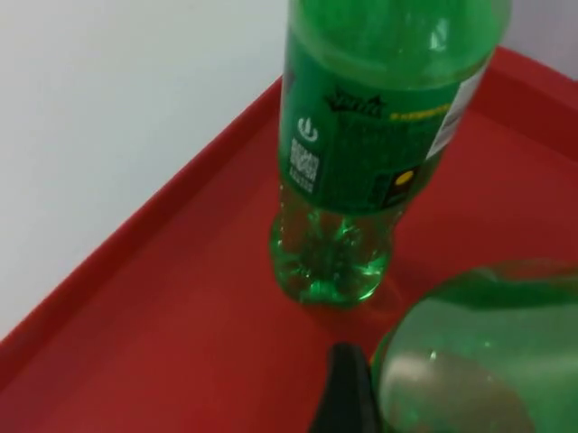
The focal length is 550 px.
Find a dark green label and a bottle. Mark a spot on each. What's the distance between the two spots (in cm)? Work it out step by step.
Dark green label: pixel (358, 140), depth ≈ 16.3 cm
Bottle: pixel (382, 77), depth ≈ 14.5 cm
Difference across the image ≈ 1.4 cm
Depth difference = 16.3 - 14.5 = 1.8 cm
Distance = √(difference across the image² + depth difference²) = √(1.4² + 1.8²) = 2.3 cm
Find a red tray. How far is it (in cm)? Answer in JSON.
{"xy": [172, 334], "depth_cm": 26.7}
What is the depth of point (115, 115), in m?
0.342
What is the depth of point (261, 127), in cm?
33.6
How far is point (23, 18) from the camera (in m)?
0.384
